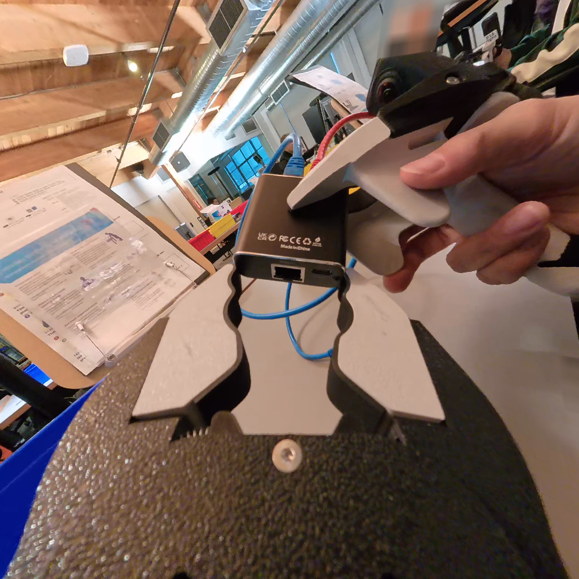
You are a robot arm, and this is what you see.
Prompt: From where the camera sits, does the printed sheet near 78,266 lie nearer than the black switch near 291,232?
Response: no

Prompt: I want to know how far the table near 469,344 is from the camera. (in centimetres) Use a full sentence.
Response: From the viewpoint of this photo, the table near 469,344 is 20.7 cm away.

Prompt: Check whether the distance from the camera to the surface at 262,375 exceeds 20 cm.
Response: yes

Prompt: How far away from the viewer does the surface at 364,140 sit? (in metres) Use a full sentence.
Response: The distance from the camera to the surface at 364,140 is 0.111 m.

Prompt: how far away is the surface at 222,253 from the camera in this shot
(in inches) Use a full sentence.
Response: Relative to the camera, the surface at 222,253 sits at a depth of 83.1 in.

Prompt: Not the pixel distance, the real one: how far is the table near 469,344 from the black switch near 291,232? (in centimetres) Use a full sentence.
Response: The direct distance between the table near 469,344 and the black switch near 291,232 works out to 19.3 cm.

